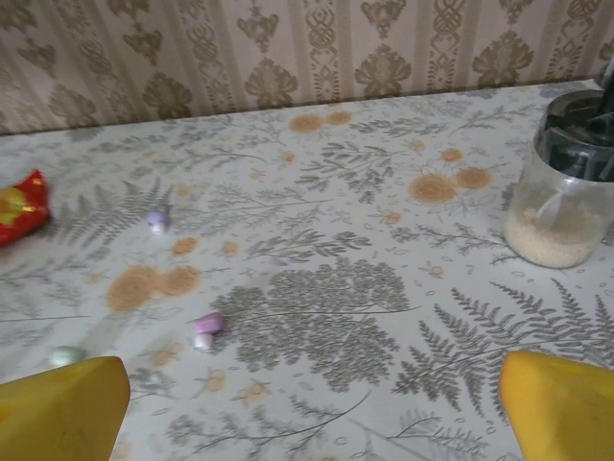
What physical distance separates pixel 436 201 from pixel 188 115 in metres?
0.360

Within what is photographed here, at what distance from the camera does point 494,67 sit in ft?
1.484

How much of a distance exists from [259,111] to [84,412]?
45.2 cm

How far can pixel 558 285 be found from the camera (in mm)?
269

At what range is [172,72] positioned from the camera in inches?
18.66

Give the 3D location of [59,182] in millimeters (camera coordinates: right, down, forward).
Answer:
(-296, -56, 439)

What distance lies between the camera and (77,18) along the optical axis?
431 mm

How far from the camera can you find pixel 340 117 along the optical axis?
1.489ft

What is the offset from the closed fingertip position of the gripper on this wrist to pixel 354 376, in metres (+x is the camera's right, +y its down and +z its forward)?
(0.028, 0.061, 0.152)

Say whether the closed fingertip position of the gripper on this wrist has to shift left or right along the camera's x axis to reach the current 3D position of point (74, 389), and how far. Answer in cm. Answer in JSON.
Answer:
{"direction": "left", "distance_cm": 4.9}

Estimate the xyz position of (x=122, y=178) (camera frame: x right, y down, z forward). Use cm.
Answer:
(-21.6, -6.0, 42.9)

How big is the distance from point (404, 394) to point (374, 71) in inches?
14.85

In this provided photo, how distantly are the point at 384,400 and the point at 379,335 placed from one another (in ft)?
0.144

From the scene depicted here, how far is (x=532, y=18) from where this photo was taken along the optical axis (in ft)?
1.346

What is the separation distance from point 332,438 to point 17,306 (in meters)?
0.291

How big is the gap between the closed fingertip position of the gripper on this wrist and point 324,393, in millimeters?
163

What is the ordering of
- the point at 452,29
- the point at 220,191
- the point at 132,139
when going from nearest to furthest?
1. the point at 220,191
2. the point at 452,29
3. the point at 132,139

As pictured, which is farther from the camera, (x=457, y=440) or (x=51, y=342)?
(x=51, y=342)

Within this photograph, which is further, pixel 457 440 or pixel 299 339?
pixel 299 339

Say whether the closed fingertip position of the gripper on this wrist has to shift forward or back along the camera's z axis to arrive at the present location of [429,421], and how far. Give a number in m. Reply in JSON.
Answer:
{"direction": "forward", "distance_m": 0.129}

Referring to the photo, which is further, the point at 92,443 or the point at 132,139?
the point at 132,139

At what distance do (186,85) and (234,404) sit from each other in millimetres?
403

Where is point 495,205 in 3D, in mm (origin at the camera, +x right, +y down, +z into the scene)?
(164, -22, 329)

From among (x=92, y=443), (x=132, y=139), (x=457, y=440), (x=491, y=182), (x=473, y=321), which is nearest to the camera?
(x=92, y=443)

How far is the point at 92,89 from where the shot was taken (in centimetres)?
49.6

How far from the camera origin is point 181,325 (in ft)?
0.947

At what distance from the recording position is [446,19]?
41.6cm
